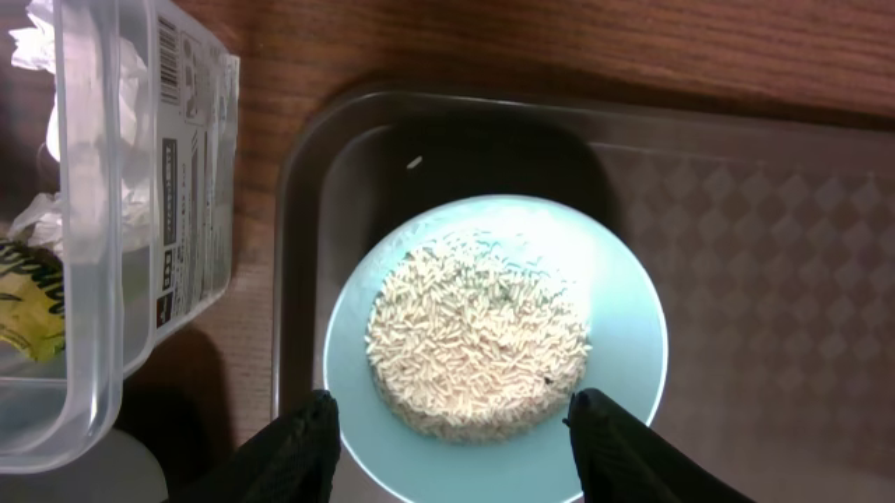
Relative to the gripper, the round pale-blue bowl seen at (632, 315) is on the right.
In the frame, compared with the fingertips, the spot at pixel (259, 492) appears lower.
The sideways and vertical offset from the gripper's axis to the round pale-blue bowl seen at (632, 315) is 0.070 meters to the right and 0.025 meters down.
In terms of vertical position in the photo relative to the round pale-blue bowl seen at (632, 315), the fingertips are further down.
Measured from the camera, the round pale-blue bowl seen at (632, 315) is 0.173 meters away.
